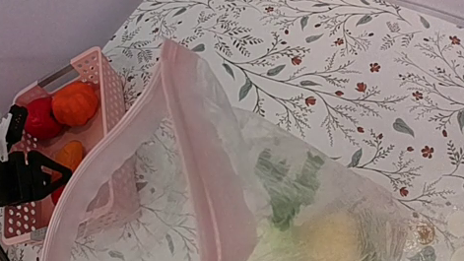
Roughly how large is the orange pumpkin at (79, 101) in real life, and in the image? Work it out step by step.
Physical size ≈ 8.1 cm
Edge pixels: (55, 118), (94, 92)
Size in the image = sqrt((94 - 55)^2 + (118 - 92)^2) = 47 px
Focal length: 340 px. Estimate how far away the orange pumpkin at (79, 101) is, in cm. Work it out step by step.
Distance from the camera = focal length * physical size / size in the image = 340 * 8.1 / 47 = 58.6 cm
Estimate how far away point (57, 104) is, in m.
0.54
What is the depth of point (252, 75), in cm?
49.5
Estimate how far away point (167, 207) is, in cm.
44.2
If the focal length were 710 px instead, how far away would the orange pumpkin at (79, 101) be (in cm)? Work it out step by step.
Distance from the camera = focal length * physical size / size in the image = 710 * 8.1 / 47 = 122.4 cm
